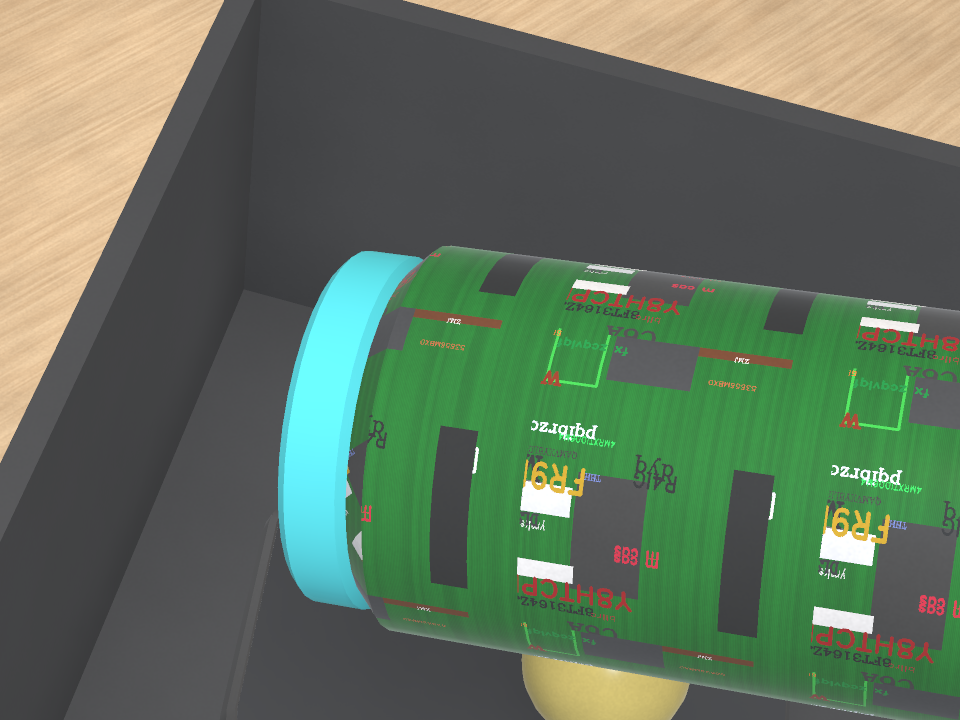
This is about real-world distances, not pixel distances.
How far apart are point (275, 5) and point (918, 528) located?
21.6 centimetres

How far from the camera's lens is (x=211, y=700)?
517 millimetres

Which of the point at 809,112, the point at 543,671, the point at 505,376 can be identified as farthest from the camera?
the point at 809,112

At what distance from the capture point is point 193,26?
667 mm

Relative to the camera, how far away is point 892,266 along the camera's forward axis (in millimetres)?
530

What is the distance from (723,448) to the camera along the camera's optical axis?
0.399 m

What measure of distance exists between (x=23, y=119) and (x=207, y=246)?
13.3 cm

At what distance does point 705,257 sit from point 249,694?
16.9 cm

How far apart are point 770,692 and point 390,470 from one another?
0.089 m

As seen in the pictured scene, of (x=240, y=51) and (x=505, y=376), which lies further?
(x=240, y=51)

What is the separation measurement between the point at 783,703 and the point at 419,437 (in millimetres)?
161

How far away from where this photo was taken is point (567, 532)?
407 mm

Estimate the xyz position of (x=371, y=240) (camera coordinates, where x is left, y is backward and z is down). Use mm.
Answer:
(30, -570, -33)

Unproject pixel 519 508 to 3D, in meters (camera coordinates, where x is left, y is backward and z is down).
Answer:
(-0.008, -0.408, 0.029)

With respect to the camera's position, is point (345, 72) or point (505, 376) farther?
point (345, 72)

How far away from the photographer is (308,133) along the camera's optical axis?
1.784 ft

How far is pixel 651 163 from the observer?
1.715 ft

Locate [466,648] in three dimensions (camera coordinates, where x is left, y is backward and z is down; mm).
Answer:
(3, -496, 69)

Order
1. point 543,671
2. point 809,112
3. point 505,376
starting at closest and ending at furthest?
point 505,376 < point 543,671 < point 809,112

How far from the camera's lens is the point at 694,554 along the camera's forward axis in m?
0.400

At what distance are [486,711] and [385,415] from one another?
10.5 centimetres

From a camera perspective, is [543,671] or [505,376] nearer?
[505,376]

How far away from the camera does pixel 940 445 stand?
15.38 inches
